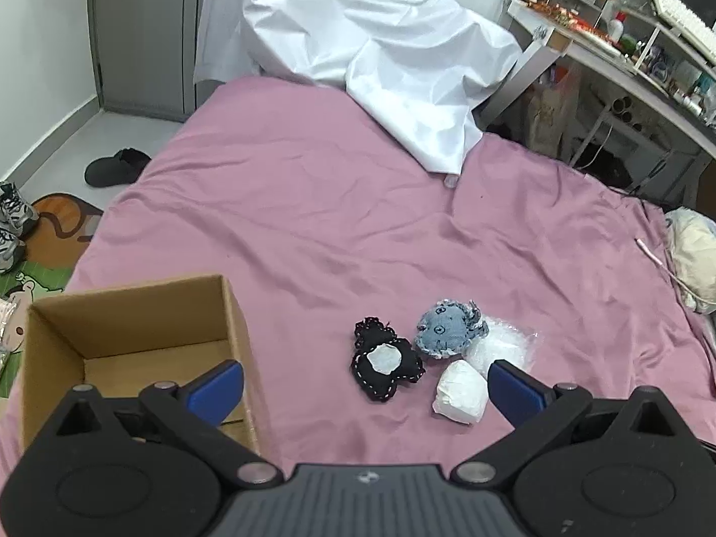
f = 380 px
**Set the gripper width for the blue-grey fabric toy at <450, 324>: how wide is it, in centimeters?**
roughly 6.3 cm

**Estimate the distance from the camera to the blue-grey fabric toy at <450, 324>. Use centimeters.**
roughly 32.2 cm

**How far apart are the cardboard box at <120, 340> and the blue-grey fabric toy at <450, 324> in real space, point to point, in centimeters?**
roughly 27.8 cm

